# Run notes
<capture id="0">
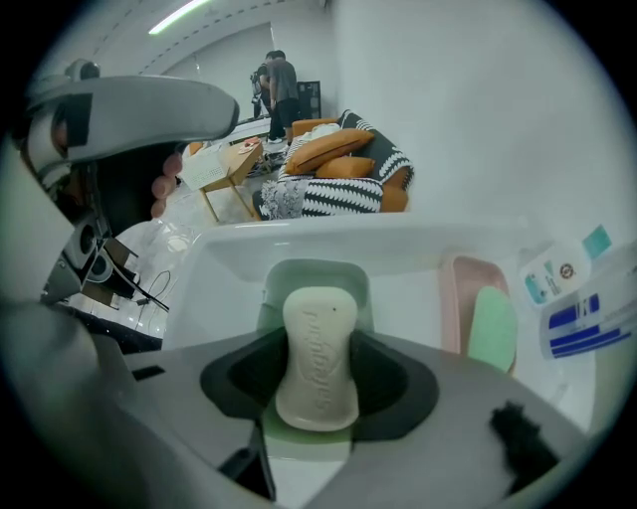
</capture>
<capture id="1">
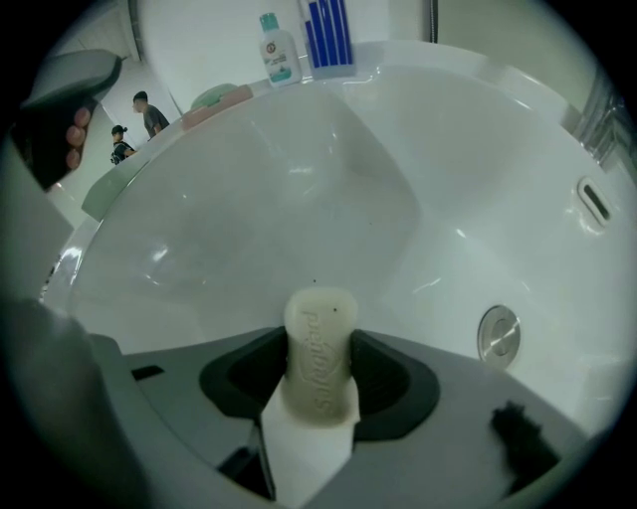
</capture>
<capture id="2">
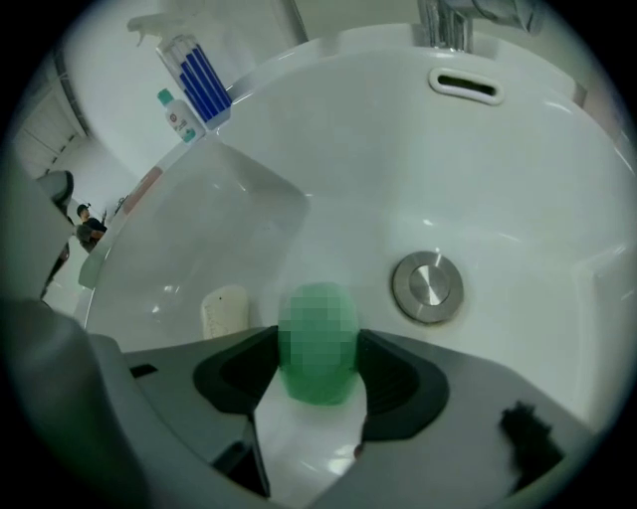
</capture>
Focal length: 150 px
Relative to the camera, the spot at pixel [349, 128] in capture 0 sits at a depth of 74.9 centimetres.
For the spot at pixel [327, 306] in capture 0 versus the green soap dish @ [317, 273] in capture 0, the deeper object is the green soap dish @ [317, 273] in capture 0.
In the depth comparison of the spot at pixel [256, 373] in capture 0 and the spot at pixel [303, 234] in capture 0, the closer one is the spot at pixel [256, 373] in capture 0.
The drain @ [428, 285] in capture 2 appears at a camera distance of 11.1 centimetres.
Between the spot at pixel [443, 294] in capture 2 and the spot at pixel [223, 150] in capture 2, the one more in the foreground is the spot at pixel [443, 294] in capture 2.
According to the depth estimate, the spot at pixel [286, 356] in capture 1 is 9.1 centimetres from the camera.
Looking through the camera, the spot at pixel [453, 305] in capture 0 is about 9.8 centimetres away.
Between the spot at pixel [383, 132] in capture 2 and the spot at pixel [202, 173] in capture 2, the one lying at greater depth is the spot at pixel [202, 173] in capture 2.
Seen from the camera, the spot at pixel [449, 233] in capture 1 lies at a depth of 12.5 centimetres.
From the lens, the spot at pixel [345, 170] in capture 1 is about 16.7 centimetres away.
